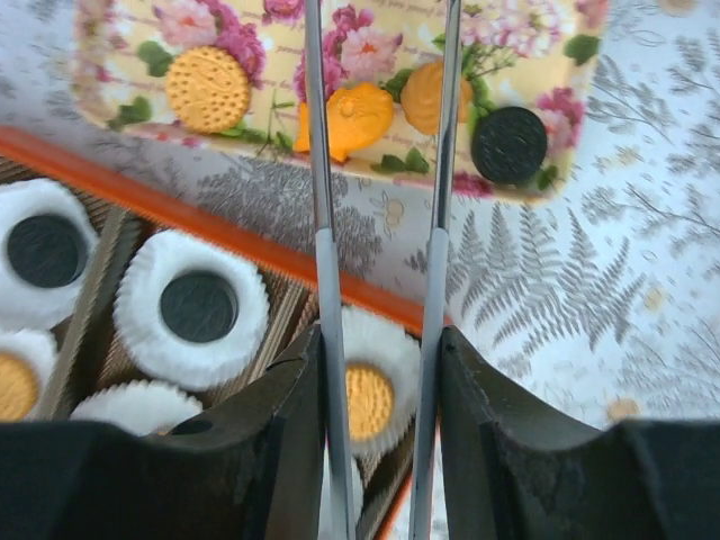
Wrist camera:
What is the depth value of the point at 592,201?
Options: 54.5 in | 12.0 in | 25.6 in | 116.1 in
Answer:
12.0 in
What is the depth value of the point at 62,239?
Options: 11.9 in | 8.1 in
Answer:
11.9 in
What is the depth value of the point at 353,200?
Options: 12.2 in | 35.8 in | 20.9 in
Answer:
12.2 in
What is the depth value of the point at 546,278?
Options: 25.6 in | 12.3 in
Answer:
12.3 in
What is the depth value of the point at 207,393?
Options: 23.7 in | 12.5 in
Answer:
12.5 in
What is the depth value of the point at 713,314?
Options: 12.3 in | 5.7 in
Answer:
12.3 in
